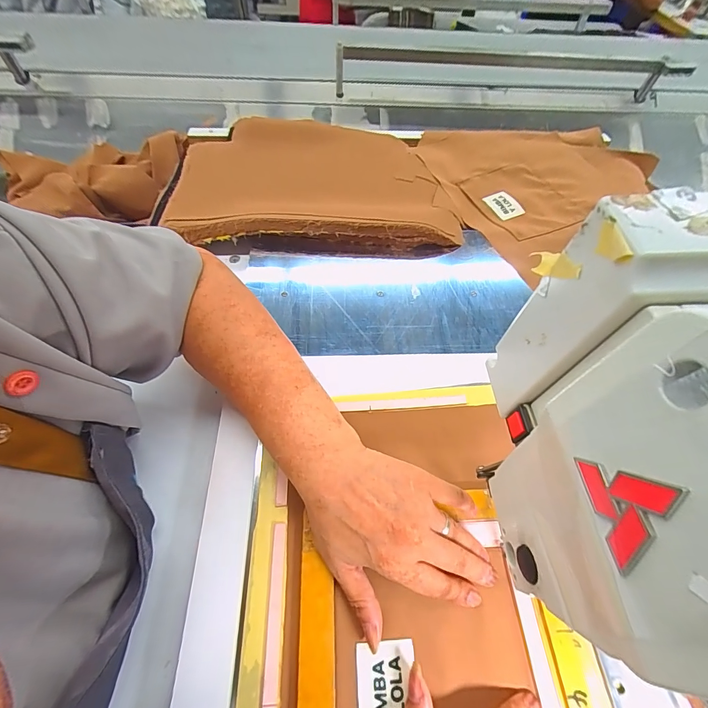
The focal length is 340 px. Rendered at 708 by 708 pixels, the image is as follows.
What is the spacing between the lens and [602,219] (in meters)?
0.129

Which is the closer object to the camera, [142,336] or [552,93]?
[142,336]

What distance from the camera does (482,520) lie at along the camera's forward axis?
0.289 metres

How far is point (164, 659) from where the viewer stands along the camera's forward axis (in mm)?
254

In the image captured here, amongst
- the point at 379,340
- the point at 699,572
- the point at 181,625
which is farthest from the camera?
the point at 379,340

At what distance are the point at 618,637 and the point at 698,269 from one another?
0.415 ft

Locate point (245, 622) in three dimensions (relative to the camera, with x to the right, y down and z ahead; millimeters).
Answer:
(-79, 197, 251)

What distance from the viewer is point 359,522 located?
0.240m

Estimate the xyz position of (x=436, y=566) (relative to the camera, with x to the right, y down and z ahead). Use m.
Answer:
(0.059, 0.150, 0.241)

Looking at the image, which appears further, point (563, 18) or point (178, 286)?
point (563, 18)

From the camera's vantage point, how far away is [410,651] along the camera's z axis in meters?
0.246

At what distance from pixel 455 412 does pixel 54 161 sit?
91.4 cm

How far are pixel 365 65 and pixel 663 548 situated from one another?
951 millimetres

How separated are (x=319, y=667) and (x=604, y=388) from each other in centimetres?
25.8

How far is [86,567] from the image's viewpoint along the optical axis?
22.6 cm

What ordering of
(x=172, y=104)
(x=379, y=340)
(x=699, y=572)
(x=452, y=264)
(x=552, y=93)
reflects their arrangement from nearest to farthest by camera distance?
(x=699, y=572)
(x=379, y=340)
(x=452, y=264)
(x=172, y=104)
(x=552, y=93)

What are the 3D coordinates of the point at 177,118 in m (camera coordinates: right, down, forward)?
(-0.396, -0.529, 0.766)

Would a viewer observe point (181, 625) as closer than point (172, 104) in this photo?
Yes

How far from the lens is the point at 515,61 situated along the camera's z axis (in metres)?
0.802

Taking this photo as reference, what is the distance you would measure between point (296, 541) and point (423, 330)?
0.839 ft

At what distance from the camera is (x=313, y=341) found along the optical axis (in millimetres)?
386

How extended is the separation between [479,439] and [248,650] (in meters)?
0.252

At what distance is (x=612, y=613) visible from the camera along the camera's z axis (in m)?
0.116
